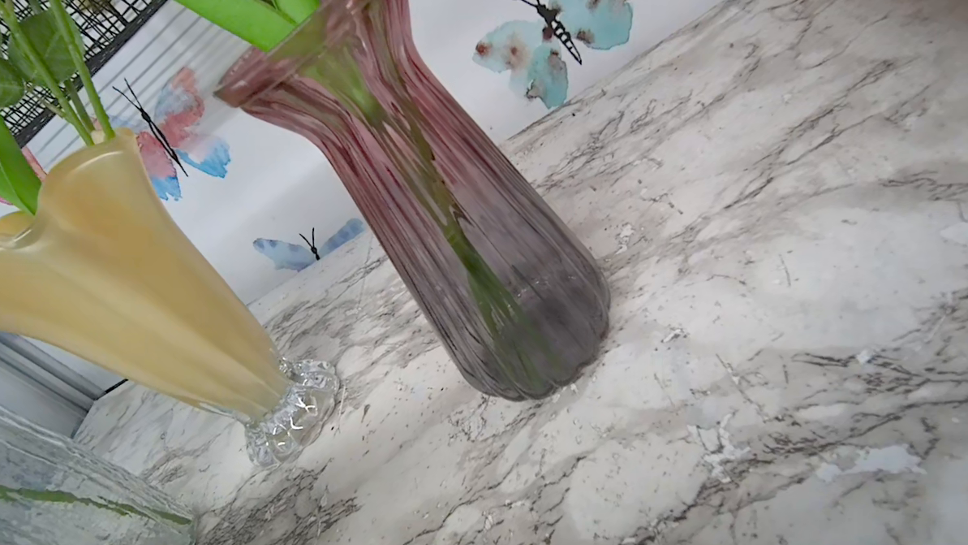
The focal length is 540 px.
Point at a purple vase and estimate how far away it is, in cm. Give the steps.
Pixel: (506, 285)
Edges: (309, 18), (598, 347)
Size in the image = √((598 - 309)² + (347 - 18)²) = 438 px
Real size ≈ 20.3 cm
Depth = focal length · real size / size in the image = 540 · 20.3 / 438 = 25.0 cm
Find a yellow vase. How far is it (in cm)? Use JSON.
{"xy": [90, 275], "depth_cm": 30.0}
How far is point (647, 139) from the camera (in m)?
0.409
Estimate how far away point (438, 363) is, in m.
0.386
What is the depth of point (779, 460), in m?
0.221
